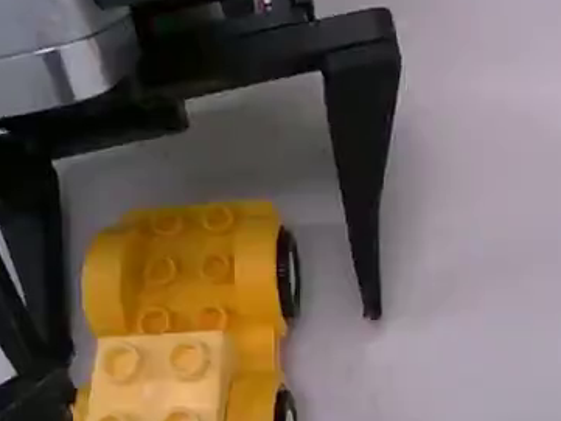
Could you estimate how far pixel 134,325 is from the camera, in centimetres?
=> about 18.2 centimetres
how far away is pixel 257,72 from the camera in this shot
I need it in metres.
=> about 0.157 metres
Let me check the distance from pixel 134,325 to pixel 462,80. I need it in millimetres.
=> about 148 millimetres
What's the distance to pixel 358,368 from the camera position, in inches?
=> about 7.4 inches
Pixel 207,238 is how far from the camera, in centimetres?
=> about 18.9 centimetres
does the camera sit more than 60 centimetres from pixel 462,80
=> no
